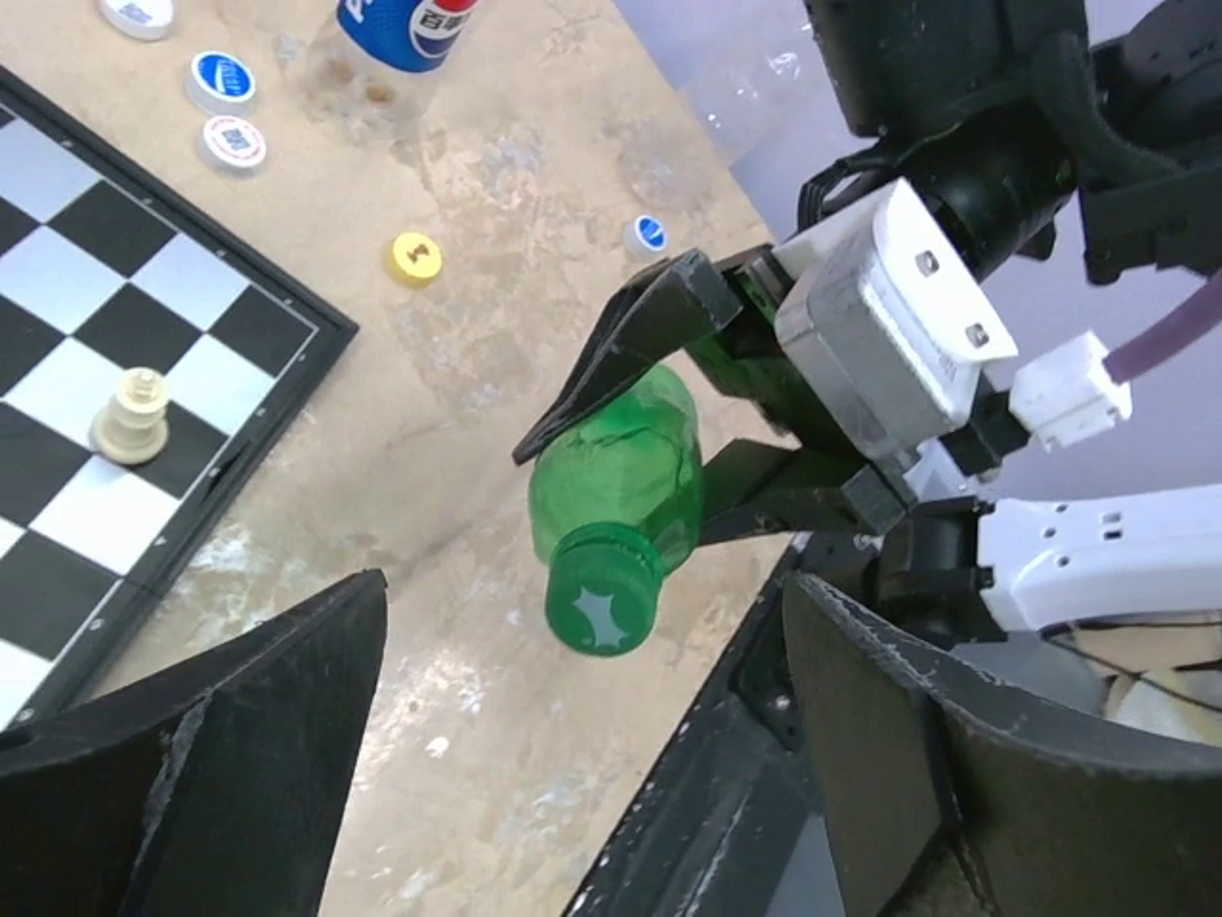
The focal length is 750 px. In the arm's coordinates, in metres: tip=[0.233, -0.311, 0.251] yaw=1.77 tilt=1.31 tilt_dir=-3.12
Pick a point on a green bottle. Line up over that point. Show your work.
Green bottle: pixel (617, 486)
Where the gripper would land: (299, 697)
Offset right in the picture ≈ 0.042 m
Offset up in the picture ≈ 0.047 m
Picture right, in the arm's axes = (cos(yaw), sin(yaw)) = (cos(1.77), sin(1.77)) = (-0.198, 0.980)
Picture up, in the arm's axes = (-sin(yaw), cos(yaw)) = (-0.980, -0.198)
Move = offset right · picture right + offset up · picture up = 0.042 · (-0.198, 0.980) + 0.047 · (-0.980, -0.198) = (-0.054, 0.032) m
Goal = tip + move = (0.233, -0.311) + (-0.054, 0.032) = (0.179, -0.279) m
Length of the move = √((-0.054)² + 0.032²) = 0.063 m
Lined up before moving (within 0.02 m)? 0.063 ≥ 0.02, so no
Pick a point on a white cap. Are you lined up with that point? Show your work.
White cap: pixel (218, 77)
Where the gripper would land: (299, 697)
Offset right in the picture ≈ -0.095 m
Offset up in the picture ≈ 0.296 m
Picture right, in the arm's axes = (cos(yaw), sin(yaw)) = (cos(1.77), sin(1.77)) = (-0.198, 0.980)
Picture up, in the arm's axes = (-sin(yaw), cos(yaw)) = (-0.980, -0.198)
Move = offset right · picture right + offset up · picture up = -0.095 · (-0.198, 0.980) + 0.296 · (-0.980, -0.198) = (-0.271, -0.152) m
Goal = tip + move = (0.233, -0.311) + (-0.271, -0.152) = (-0.038, -0.463) m
Length of the move = √((-0.271)² + (-0.152)²) = 0.311 m
Lined up (within 0.02 m)? 0.311 ≥ 0.02, so no
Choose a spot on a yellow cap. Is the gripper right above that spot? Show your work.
Yellow cap: pixel (413, 253)
Where the gripper would land: (299, 697)
Offset right in the picture ≈ 0.018 m
Offset up in the picture ≈ 0.243 m
Picture right, in the arm's axes = (cos(yaw), sin(yaw)) = (cos(1.77), sin(1.77)) = (-0.198, 0.980)
Picture up, in the arm's axes = (-sin(yaw), cos(yaw)) = (-0.980, -0.198)
Move = offset right · picture right + offset up · picture up = 0.018 · (-0.198, 0.980) + 0.243 · (-0.980, -0.198) = (-0.242, -0.030) m
Goal = tip + move = (0.233, -0.311) + (-0.242, -0.030) = (-0.009, -0.341) m
Length of the move = √((-0.242)² + (-0.030)²) = 0.244 m
Lined up (within 0.02 m)? 0.244 ≥ 0.02, so no
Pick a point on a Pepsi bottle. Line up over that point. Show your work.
Pepsi bottle: pixel (371, 65)
Where the gripper would land: (299, 697)
Offset right in the picture ≈ -0.032 m (as if seen from straight overhead; perspective puts the point's pixel right of the landing spot)
Offset up in the picture ≈ 0.307 m
Picture right, in the arm's axes = (cos(yaw), sin(yaw)) = (cos(1.77), sin(1.77)) = (-0.198, 0.980)
Picture up, in the arm's axes = (-sin(yaw), cos(yaw)) = (-0.980, -0.198)
Move = offset right · picture right + offset up · picture up = -0.032 · (-0.198, 0.980) + 0.307 · (-0.980, -0.198) = (-0.295, -0.092) m
Goal = tip + move = (0.233, -0.311) + (-0.295, -0.092) = (-0.062, -0.403) m
Length of the move = √((-0.295)² + (-0.092)²) = 0.309 m
Lined up before moving (within 0.02 m)? 0.309 ≥ 0.02, so no
